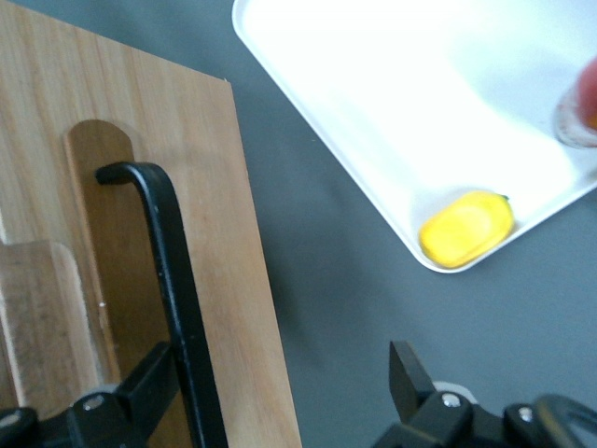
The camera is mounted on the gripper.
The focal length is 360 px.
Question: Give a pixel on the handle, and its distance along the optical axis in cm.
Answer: (172, 279), 13 centimeters

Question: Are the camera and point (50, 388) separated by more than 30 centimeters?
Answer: No

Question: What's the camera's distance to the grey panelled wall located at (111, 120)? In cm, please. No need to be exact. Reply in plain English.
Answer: I don't see the grey panelled wall anywhere in the frame.

